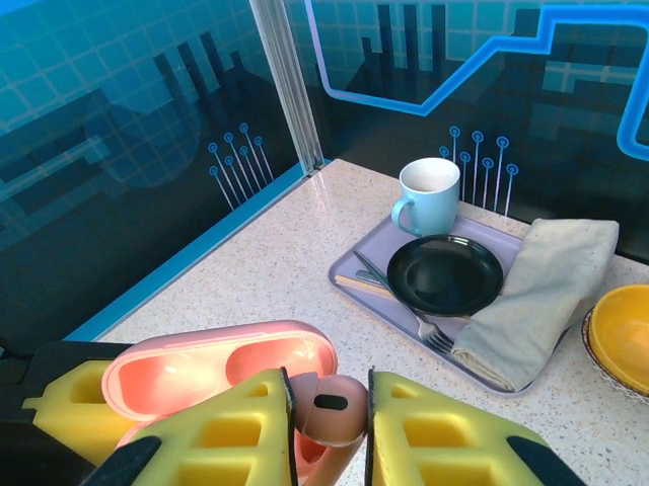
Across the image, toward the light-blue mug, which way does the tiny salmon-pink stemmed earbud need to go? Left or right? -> right
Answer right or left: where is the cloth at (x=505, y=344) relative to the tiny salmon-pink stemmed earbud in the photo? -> right
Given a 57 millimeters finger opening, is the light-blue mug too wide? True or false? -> true
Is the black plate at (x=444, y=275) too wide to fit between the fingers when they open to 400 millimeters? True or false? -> false
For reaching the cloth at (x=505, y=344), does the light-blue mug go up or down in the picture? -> down
